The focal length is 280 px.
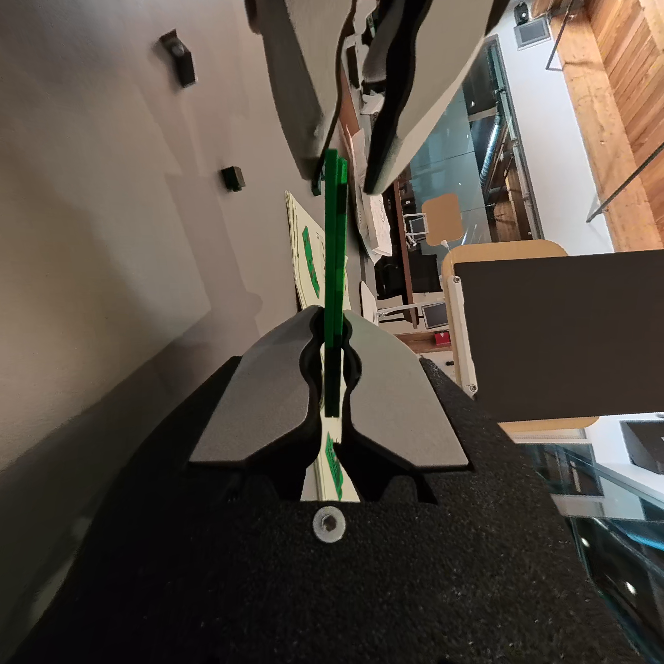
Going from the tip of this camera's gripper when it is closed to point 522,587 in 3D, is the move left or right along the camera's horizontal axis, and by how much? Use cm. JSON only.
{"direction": "right", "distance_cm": 2.9}

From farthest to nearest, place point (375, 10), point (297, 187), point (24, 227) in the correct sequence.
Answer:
point (375, 10) > point (297, 187) > point (24, 227)

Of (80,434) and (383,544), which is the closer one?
(383,544)

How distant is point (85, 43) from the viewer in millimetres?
92

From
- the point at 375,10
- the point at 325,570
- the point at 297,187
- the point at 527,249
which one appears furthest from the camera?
the point at 527,249

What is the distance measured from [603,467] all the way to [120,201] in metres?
4.256

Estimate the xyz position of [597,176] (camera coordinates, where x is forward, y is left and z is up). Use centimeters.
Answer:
(343.7, -327.9, 191.8)

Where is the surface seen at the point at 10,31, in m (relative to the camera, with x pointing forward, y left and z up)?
(0.074, 0.086, 0.080)

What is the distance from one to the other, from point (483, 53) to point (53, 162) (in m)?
6.488

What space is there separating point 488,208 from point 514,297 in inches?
187.79

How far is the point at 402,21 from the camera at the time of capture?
89 millimetres

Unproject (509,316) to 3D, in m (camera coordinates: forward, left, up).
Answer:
(0.493, -0.313, 0.027)

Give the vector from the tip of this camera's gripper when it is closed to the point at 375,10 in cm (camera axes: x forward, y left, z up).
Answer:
(26.3, -6.3, 46.0)

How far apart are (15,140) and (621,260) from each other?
759mm

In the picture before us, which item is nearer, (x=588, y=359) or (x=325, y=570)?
(x=325, y=570)

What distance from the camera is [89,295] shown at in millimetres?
85

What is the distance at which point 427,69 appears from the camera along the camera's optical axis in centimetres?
8.7

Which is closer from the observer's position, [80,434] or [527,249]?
[80,434]

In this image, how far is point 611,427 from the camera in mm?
3027

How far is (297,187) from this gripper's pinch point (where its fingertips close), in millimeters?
177

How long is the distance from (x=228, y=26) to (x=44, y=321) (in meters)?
0.220

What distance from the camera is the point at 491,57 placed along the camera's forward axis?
435.0cm

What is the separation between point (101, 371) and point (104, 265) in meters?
0.034

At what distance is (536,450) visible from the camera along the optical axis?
3733 mm

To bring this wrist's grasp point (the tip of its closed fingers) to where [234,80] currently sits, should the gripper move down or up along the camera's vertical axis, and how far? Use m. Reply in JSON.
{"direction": "up", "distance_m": 0.153}

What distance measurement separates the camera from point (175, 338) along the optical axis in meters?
0.113

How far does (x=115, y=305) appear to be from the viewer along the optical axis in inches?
3.61
